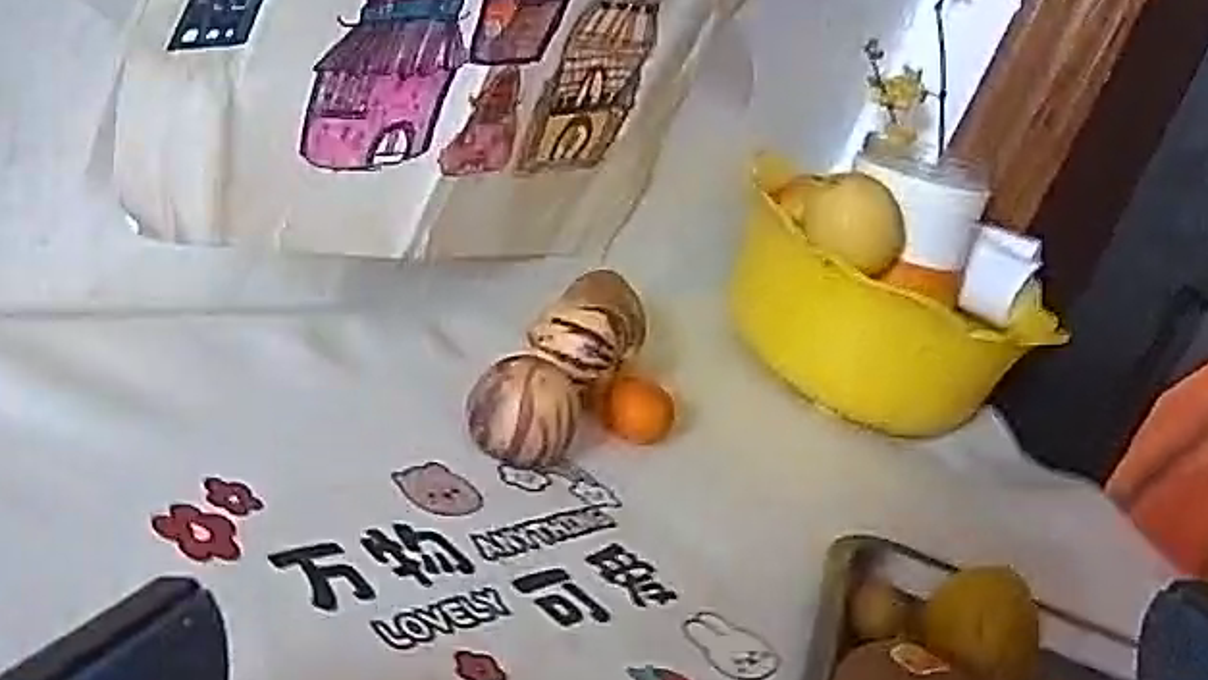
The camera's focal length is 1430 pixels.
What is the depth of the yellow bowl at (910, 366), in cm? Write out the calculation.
Physical size ≈ 16.9 cm
Opposite edges: (739, 258), (995, 387)
Apparent size = √((995 − 739)² + (387 − 258)²) = 287 px
Distance from the camera = focal length × physical size ÷ apparent size = 1430 × 16.9 ÷ 287 = 84.2 cm
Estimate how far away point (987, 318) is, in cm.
87.0
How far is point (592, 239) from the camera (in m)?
0.81
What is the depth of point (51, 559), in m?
0.41
